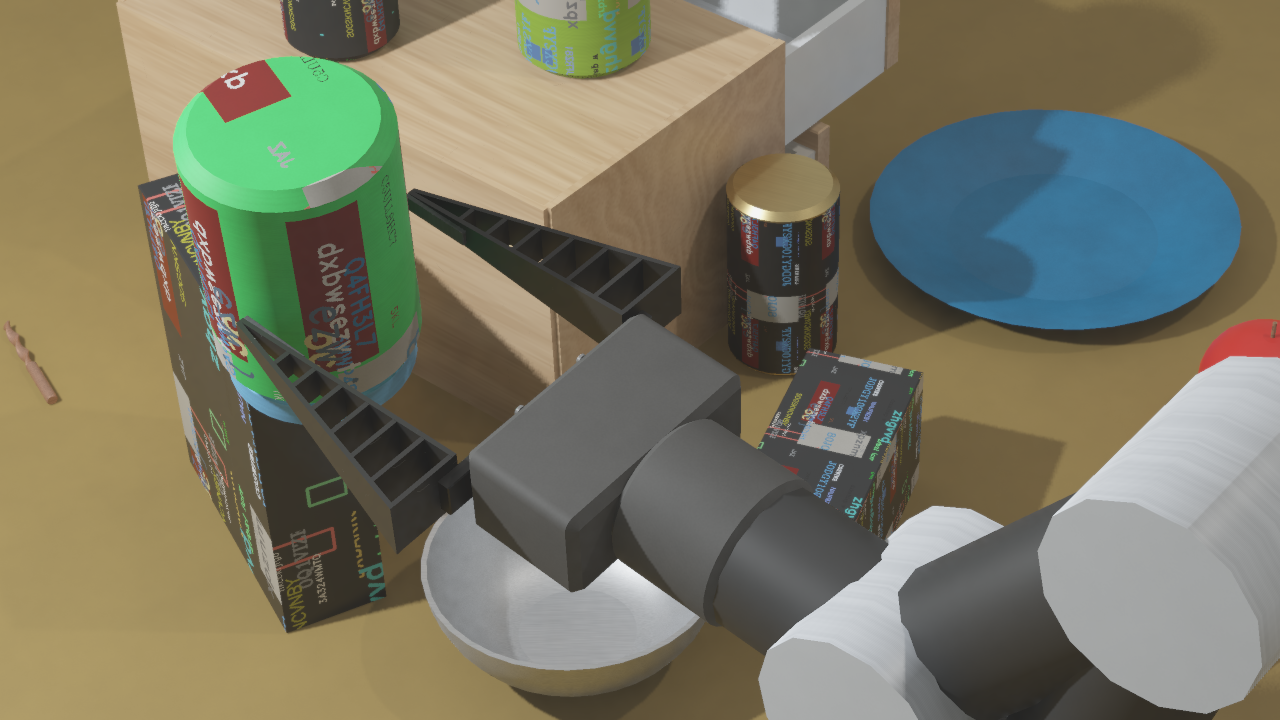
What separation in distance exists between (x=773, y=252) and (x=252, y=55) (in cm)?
32.7

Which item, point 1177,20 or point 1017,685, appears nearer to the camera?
point 1017,685

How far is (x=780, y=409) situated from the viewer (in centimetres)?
142.5

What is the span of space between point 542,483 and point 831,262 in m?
0.600

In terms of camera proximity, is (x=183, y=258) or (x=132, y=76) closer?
(x=183, y=258)

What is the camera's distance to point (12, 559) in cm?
146.9

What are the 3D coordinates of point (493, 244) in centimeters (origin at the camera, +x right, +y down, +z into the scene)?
(-5.9, -4.7, 105.9)

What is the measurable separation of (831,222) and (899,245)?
138 millimetres

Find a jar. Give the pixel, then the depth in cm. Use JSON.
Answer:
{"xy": [302, 223], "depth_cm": 100.0}

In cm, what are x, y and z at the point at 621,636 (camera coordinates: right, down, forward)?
(-1.0, 14.8, 140.3)

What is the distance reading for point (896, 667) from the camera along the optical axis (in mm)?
877

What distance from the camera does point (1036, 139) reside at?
172.7 centimetres

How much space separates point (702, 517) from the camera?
93.8cm

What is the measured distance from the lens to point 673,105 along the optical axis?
148.5 cm

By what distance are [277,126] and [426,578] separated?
40.4cm

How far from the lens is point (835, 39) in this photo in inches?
62.76

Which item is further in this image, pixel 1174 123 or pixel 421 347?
pixel 1174 123

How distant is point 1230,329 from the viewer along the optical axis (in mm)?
1495

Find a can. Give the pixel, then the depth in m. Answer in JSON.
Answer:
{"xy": [782, 261], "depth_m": 1.510}
